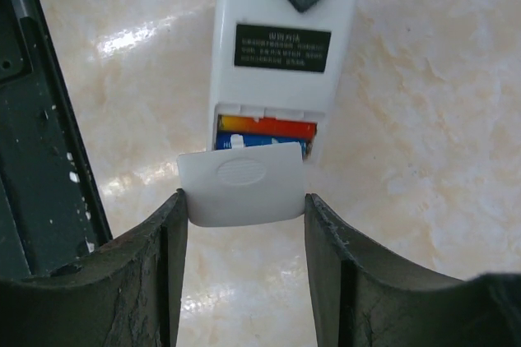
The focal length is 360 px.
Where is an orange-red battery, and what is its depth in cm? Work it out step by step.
Location: (271, 127)
Edge pixels: (218, 121), (316, 131)
Apparent size = √((316 − 218)² + (131 − 121)²) = 99 px
True size ≈ 4.2 cm
Depth = focal length × true size ÷ apparent size = 360 × 4.2 ÷ 99 = 15.3 cm
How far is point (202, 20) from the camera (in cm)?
30.8
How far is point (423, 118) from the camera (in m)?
0.305
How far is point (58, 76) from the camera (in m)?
0.316
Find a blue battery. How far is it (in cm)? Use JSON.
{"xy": [230, 141], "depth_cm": 15.5}
